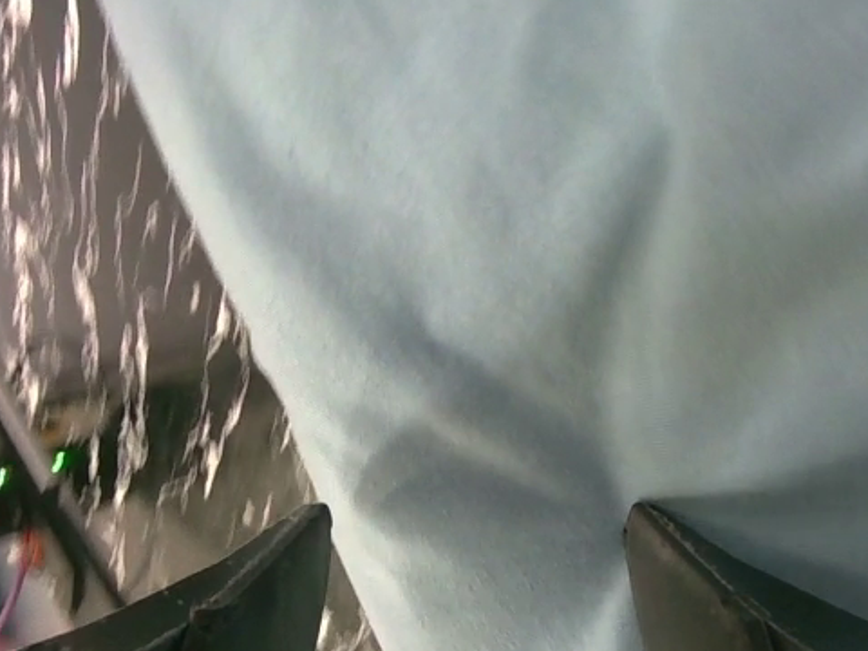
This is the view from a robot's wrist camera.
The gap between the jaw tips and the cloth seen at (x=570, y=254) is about 2in.
